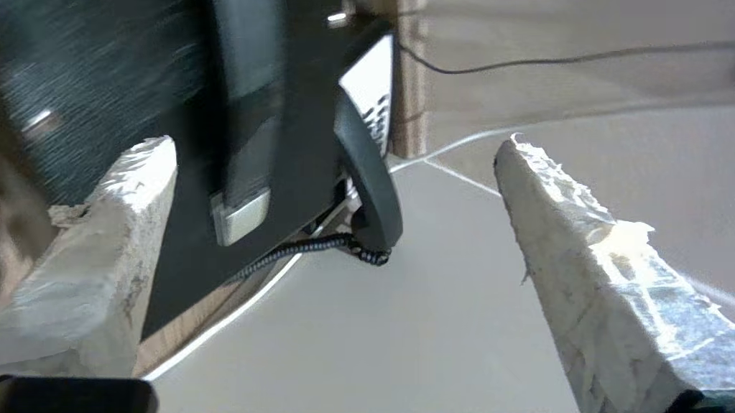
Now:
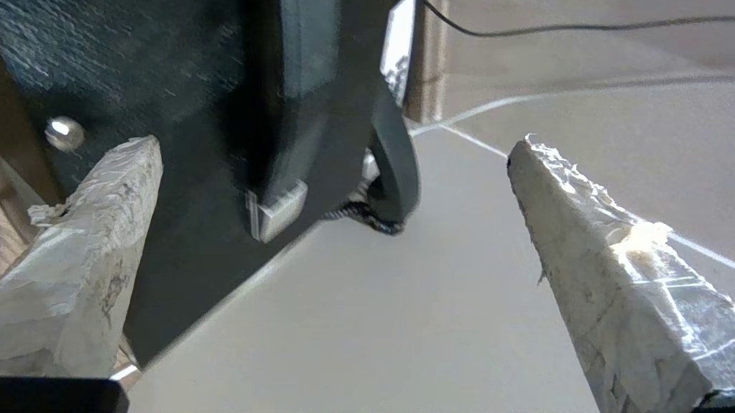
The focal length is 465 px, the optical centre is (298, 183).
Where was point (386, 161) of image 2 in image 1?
[363, 185]
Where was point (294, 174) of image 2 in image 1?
[251, 176]
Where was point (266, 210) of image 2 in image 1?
[229, 211]
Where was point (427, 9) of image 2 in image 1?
[403, 51]
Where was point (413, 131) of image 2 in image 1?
[397, 165]
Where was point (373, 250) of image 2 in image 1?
[359, 279]
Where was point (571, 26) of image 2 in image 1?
[531, 62]
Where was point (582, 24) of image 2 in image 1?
[540, 60]
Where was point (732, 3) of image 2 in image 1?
[663, 37]
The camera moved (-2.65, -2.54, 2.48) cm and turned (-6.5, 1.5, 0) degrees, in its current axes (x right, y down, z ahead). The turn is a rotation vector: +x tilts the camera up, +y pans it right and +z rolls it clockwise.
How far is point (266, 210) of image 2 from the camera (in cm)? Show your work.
In image 1: (229, 211)
Lens distortion: small
Without the rotation = (229, 211) rotated by (6.5, -1.5, 0) degrees = (217, 158)
Parallax in y = 158 - 210 = -52 px
Pixels from centre = 158 - 183 = -25 px
Depth = (focal length * move down - pixels from centre * move ahead) / parallax = (465 * (-2.54) - (-25) * 2.48) / (-52) = (-1181.1 - (-62)) / (-52) = -1119.1 / (-52) = 21.5 cm
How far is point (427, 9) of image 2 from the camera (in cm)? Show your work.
In image 1: (403, 51)
Lens distortion: small
Without the rotation = (403, 51) rotated by (6.5, -1.5, 0) degrees = (394, -7)
Parallax in x = 394 - 427 = -33 px
Pixels from centre = 394 - 298 = 96 px
Depth = (focal length * move right - pixels from centre * move ahead) / parallax = (465 * (-2.65) - 96 * 2.48) / (-33) = (-1232.25 - 238.08) / (-33) = -1470.33 / (-33) = 44.6 cm
